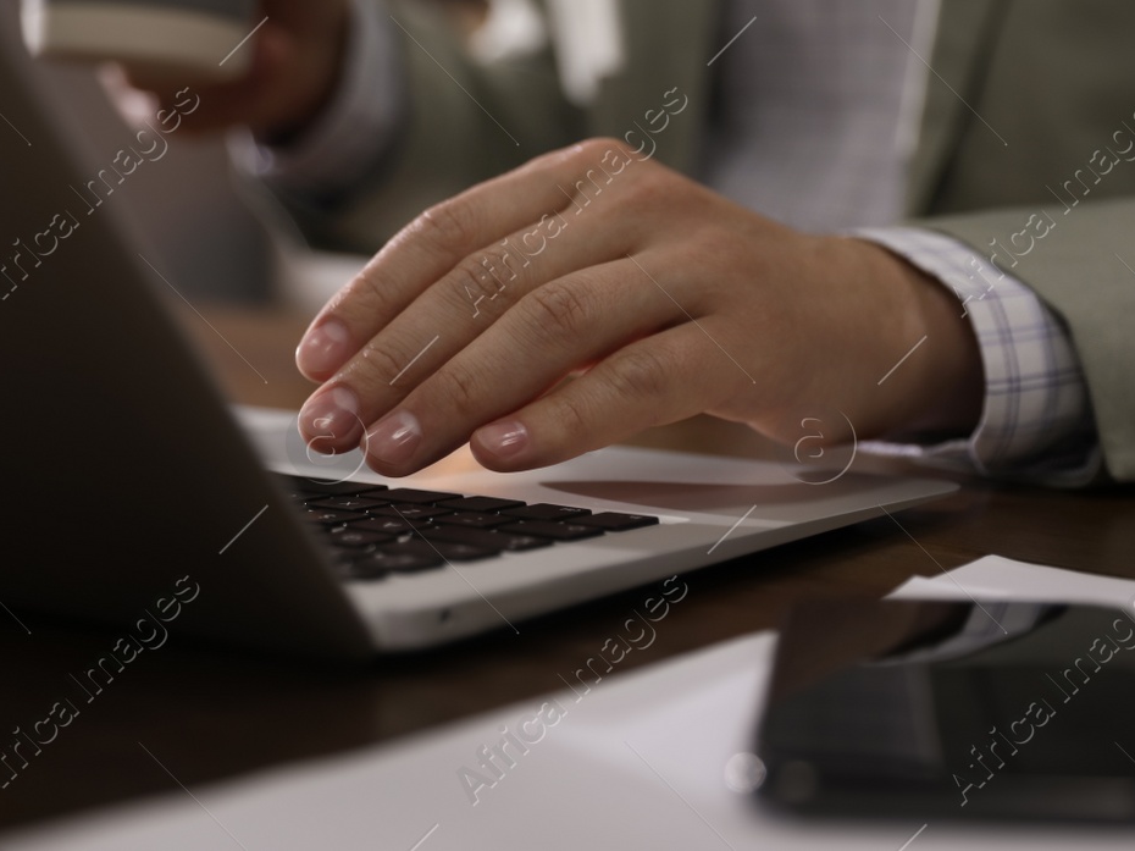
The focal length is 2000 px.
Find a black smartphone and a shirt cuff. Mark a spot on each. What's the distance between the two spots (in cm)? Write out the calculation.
Black smartphone: pixel (968, 713), depth ≈ 32.7 cm
Shirt cuff: pixel (1013, 372), depth ≈ 53.3 cm
Gap across the image ≈ 6.5 cm
Depth gap = 53.3 - 32.7 = 20.6 cm
Total distance = √(gap across the image² + depth gap²) = √(6.5² + 20.6²) = 21.6 cm
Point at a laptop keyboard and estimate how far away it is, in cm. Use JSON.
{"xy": [435, 524], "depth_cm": 42.1}
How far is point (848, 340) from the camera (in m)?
0.529
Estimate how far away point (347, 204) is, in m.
1.005
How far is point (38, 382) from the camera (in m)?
0.352
